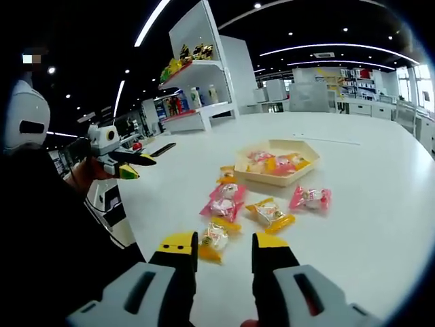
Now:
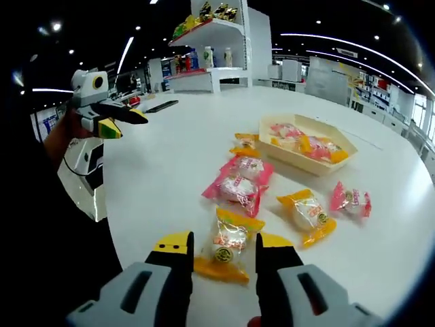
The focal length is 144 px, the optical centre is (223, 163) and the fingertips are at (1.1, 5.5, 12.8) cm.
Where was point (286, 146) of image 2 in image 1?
[255, 170]
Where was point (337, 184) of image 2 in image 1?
[296, 189]
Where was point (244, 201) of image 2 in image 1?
[225, 213]
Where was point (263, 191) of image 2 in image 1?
[240, 205]
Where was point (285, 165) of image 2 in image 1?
[258, 183]
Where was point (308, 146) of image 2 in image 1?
[274, 166]
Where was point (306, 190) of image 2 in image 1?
[269, 198]
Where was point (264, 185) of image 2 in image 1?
[240, 201]
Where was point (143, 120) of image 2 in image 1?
[152, 162]
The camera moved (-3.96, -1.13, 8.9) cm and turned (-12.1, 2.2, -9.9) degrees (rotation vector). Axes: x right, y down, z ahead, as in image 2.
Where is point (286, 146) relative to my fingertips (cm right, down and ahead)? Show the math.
Same point in image 1: (255, 170)
Lens distortion: too large to triangulate
Depth by eye ≈ 21.2 cm
Right of the camera ≈ 10.0 cm
Down from the camera ≈ -2.7 cm
From the fingertips = (right, down, depth) - fingertips = (10.0, -2.7, 21.2) - (1.1, 5.5, 12.8) = (8.9, -8.2, 8.4) cm
Between the fingers? no
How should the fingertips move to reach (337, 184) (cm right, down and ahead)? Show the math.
Same point in image 1: (296, 189)
Lens distortion: too large to triangulate
Depth by eye ≈ 14.6 cm
Right of the camera ≈ 15.2 cm
Down from the camera ≈ 2.8 cm
From the fingertips = (right, down, depth) - fingertips = (15.2, 2.8, 14.6) - (1.1, 5.5, 12.8) = (14.1, -2.7, 1.8) cm
Between the fingers? no
